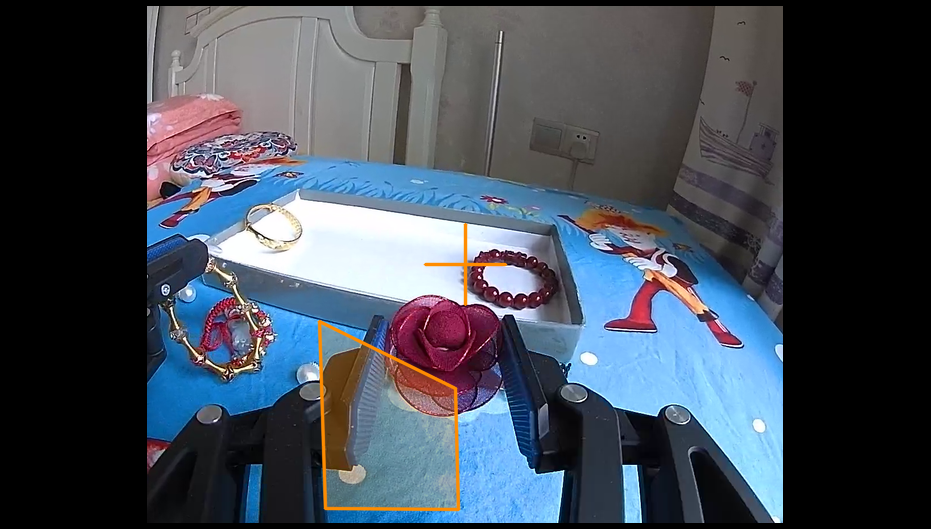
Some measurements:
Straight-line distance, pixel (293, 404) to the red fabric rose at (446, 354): 5.1cm.
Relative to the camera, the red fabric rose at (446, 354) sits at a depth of 10.8cm.
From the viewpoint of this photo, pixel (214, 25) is 94.0cm away.
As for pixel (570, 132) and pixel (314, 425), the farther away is pixel (570, 132).
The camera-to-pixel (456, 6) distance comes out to 76.6cm.
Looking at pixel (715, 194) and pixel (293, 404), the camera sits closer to pixel (293, 404).
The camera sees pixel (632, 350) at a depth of 23.6cm.
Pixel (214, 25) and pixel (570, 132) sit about 149.5cm from each other.
